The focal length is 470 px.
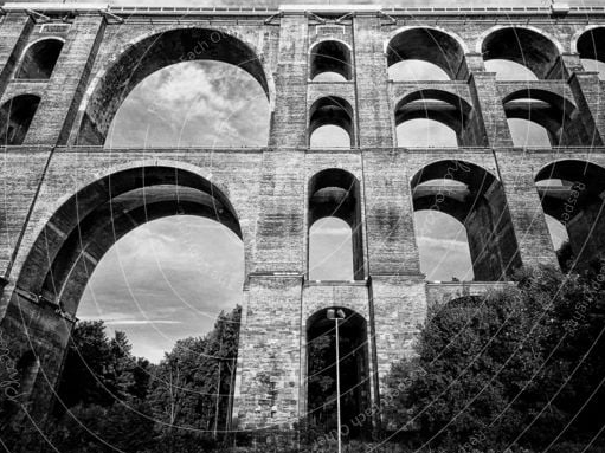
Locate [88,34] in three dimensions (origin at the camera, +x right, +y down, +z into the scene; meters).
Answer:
(-12.06, -10.79, 25.10)

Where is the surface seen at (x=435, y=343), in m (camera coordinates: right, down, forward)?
(4.22, 3.72, 15.33)

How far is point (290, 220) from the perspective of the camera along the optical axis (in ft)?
64.7

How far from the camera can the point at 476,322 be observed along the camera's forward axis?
49.4 ft

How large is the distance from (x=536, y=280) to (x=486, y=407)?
4520mm

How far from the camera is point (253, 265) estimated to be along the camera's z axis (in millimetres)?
19273

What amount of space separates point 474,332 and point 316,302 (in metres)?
6.20

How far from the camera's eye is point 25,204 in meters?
20.0

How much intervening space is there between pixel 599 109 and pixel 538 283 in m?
13.3

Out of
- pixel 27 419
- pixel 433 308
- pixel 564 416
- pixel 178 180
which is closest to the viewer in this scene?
pixel 564 416

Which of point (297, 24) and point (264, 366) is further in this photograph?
point (297, 24)

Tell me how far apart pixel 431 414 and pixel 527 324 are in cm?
383

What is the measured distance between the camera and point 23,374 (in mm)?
20793

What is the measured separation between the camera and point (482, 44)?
87.2 feet

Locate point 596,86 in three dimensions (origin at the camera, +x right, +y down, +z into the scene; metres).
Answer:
(14.98, -7.18, 23.97)

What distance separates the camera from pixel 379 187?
20.8 metres

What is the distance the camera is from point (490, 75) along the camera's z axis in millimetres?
24667

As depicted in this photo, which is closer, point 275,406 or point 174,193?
point 275,406

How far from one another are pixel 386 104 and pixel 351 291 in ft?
32.3

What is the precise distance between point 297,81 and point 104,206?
12.1 m

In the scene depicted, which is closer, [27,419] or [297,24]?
[27,419]

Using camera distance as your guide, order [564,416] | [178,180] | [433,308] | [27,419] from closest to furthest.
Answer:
[564,416] → [27,419] → [433,308] → [178,180]

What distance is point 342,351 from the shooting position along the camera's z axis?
75.2 ft
